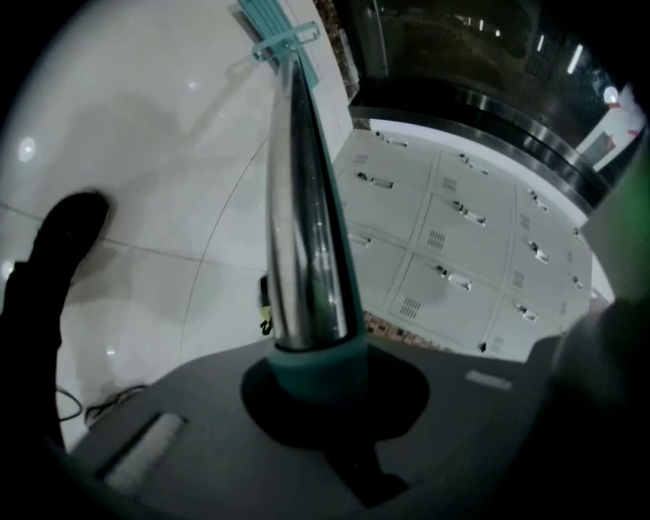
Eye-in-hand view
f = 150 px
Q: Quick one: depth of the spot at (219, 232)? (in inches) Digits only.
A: 15.0
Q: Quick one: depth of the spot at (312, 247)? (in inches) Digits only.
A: 3.0
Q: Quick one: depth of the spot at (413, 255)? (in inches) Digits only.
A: 20.8
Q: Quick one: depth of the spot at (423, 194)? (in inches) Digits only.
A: 21.7
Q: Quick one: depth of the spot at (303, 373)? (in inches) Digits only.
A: 2.5
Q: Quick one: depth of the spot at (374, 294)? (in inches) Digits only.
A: 21.5
